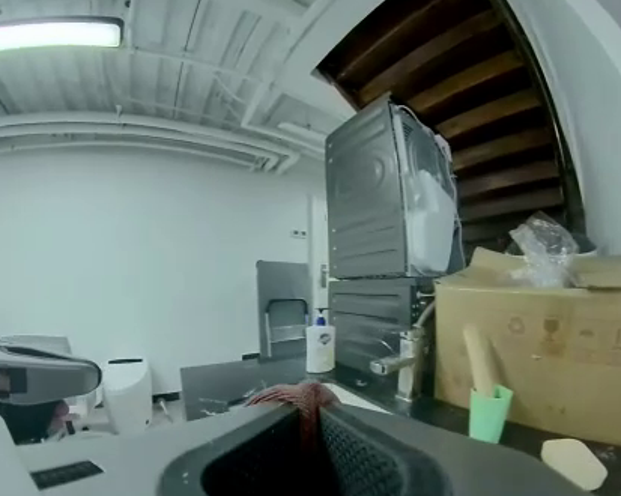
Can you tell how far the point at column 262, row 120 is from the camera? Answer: It's roughly 214 centimetres from the lens.
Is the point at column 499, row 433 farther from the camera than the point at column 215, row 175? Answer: no
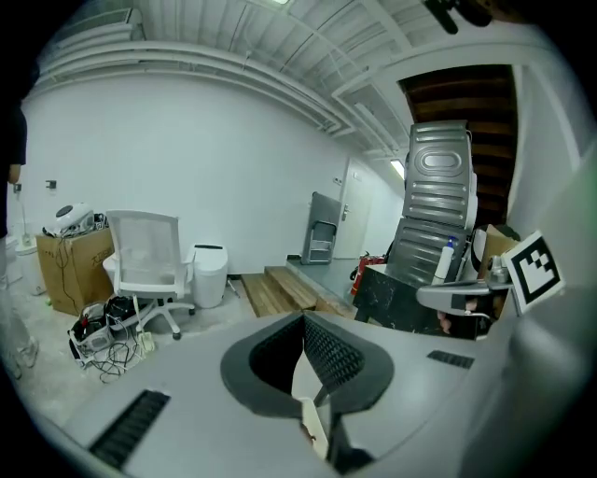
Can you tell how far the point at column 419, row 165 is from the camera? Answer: It's roughly 82 centimetres from the lens.
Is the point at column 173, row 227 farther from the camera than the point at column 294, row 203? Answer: no
